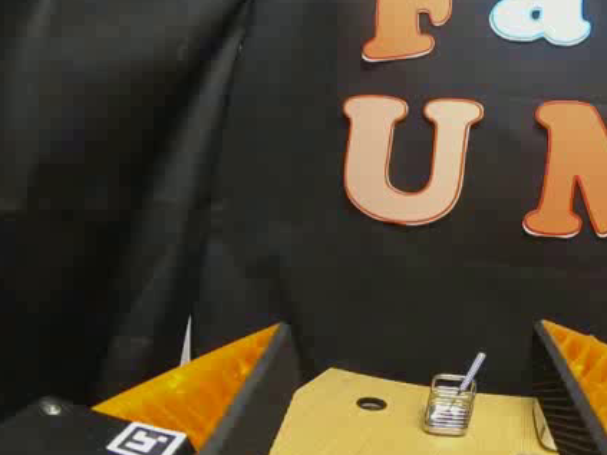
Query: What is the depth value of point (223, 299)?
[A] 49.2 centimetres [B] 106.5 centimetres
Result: B
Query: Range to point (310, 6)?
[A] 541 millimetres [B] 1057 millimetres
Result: B
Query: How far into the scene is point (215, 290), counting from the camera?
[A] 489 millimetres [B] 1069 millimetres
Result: B
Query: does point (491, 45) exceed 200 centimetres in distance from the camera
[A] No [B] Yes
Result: A
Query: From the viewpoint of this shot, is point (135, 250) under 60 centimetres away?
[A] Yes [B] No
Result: B
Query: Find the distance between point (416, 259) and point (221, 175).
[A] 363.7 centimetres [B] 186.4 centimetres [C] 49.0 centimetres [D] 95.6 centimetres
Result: C
